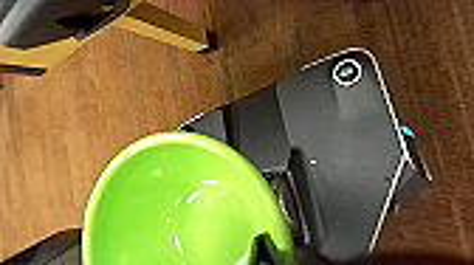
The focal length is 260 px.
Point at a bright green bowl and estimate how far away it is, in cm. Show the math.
Position in the image: (176, 204)
Endpoints: (91, 197), (275, 197)
Size in the image = 275 − 91 = 184 px
Physical size ≈ 10.9 cm
Depth = focal length × physical size ÷ size in the image = 260 × 10.9 ÷ 184 = 15.4 cm
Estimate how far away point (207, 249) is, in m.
0.166
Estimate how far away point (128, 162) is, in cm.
15.0
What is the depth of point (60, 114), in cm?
224.3
